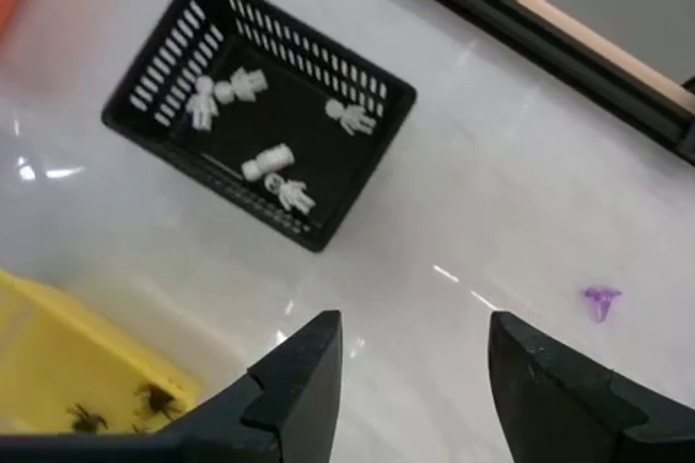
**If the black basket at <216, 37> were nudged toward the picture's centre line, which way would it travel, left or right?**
right

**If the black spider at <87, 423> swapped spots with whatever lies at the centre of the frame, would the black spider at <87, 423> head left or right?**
right

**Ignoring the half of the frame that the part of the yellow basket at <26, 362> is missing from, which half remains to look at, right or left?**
left

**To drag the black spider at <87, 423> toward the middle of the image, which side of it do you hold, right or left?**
right

